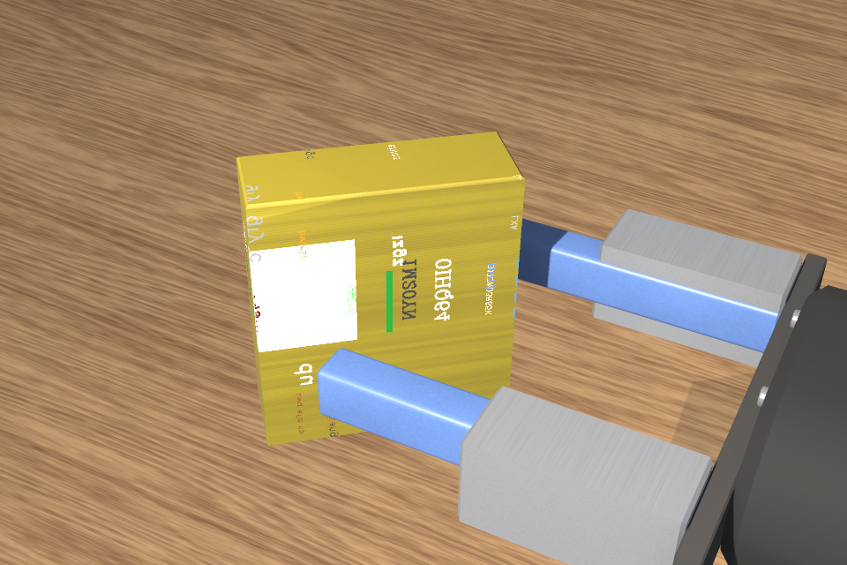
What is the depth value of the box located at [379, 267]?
About 0.31m
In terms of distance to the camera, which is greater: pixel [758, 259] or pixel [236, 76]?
Pixel [236, 76]
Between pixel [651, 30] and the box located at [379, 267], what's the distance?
About 1.91m
